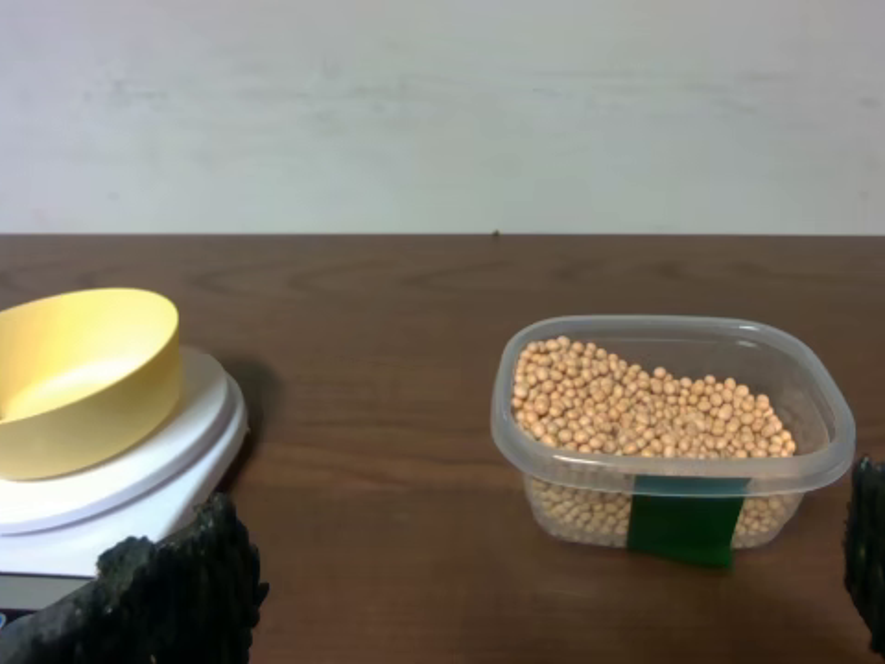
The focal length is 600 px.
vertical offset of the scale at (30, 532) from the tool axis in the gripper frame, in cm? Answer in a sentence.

The up/down offset of the scale at (30, 532) from the tool axis, in the end effector's frame, is 12.6cm down.

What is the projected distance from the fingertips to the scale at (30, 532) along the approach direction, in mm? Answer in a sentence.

Projected onto the approach axis, the distance from the fingertips to the scale at (30, 532) comes to 134mm.

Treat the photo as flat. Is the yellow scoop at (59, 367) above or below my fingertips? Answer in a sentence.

In the photo, the yellow scoop at (59, 367) is above the fingertips.

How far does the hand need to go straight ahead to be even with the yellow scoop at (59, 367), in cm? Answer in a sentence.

The remaining forward travel before the fingers are even with the yellow scoop at (59, 367) is 22.2cm.

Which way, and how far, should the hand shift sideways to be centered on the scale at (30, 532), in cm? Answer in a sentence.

Measured sideways from the fingers, the position of the scale at (30, 532) is 22.8cm to the left.

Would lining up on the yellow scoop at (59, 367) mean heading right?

No.

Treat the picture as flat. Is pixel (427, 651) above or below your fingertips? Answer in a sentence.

In the picture, pixel (427, 651) is below the fingertips.

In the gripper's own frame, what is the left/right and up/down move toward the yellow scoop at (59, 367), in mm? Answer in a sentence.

The in-plane displacement from the gripper axis to the yellow scoop at (59, 367) amounts to 266mm to the left and 89mm down.

